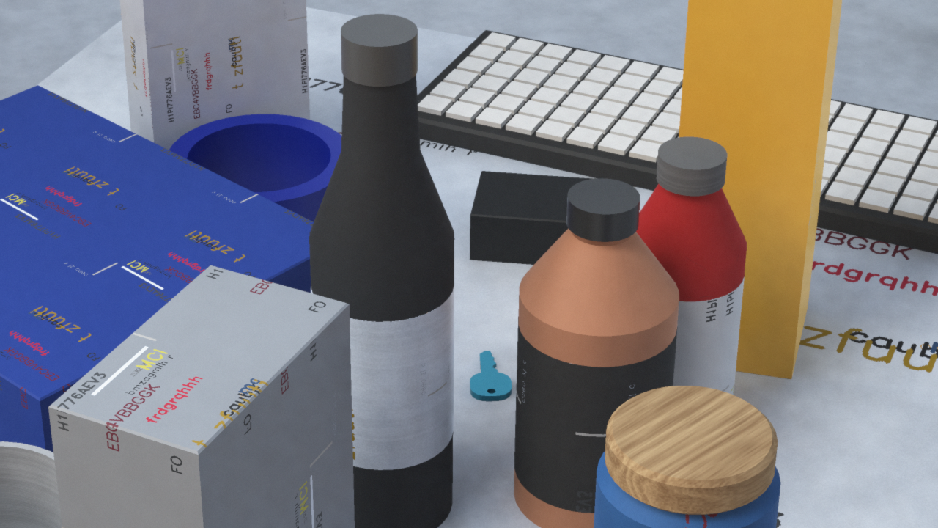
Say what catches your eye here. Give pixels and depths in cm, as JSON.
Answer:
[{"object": "key", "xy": [489, 380], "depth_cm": 101.4}, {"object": "keyboard", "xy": [641, 113], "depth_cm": 122.4}]

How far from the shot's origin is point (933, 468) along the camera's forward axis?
3.158ft

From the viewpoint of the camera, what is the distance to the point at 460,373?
1.024 meters

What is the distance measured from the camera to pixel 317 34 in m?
1.351

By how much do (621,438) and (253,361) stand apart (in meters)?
0.133

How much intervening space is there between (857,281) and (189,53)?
373mm

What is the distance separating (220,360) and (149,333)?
0.106ft

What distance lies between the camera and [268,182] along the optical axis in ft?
3.811

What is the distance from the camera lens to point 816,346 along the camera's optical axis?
104.8cm

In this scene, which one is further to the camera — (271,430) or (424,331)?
(424,331)

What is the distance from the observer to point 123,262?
0.955 metres

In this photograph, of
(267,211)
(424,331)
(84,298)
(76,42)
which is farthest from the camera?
(76,42)

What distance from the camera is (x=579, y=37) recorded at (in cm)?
325.5

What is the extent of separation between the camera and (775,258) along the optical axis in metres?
0.990

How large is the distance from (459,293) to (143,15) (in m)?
0.220

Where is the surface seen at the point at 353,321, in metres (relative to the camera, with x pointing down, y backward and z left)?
(0.023, -0.855, 0.047)

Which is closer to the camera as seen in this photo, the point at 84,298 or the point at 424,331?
the point at 424,331

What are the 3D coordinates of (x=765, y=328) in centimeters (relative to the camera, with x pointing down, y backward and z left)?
(3.1, -101.1, -14.3)
